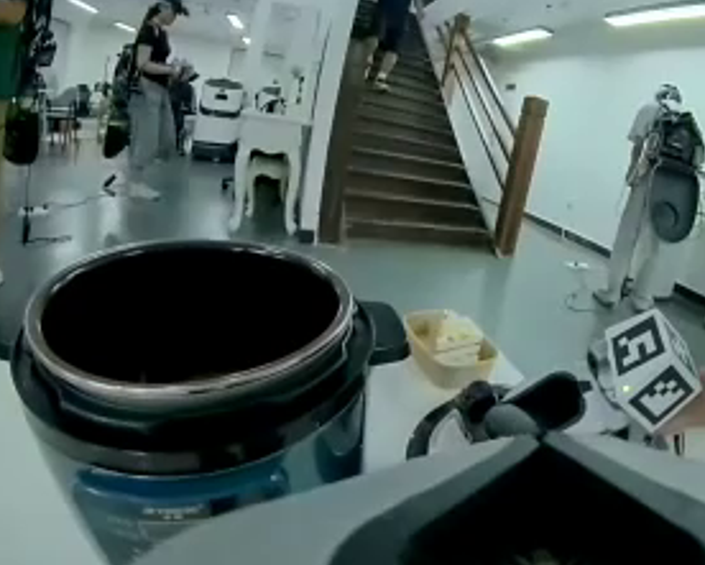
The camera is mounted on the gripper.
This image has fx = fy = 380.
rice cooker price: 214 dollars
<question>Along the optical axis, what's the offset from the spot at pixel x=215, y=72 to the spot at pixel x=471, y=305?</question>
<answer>Depth difference is -12.8 ft.</answer>
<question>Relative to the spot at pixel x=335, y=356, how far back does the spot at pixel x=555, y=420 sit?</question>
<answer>The spot at pixel x=555, y=420 sits 0.4 ft further back.</answer>
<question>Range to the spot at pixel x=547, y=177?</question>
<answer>The depth is 13.0 ft.</answer>
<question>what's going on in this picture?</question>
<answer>an open, empty-looking cooker pot sits on a white surface near a gripper, with a few people and a flight of stairs in the room behind.</answer>
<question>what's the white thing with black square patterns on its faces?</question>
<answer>a cube with printed markers</answer>
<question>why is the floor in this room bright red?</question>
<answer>the floor isn't red, it's a grey-green colour.</answer>
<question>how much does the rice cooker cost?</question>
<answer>it costs 214 dollars.</answer>
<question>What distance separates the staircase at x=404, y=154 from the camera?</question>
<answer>Depth: 11.4 ft.</answer>
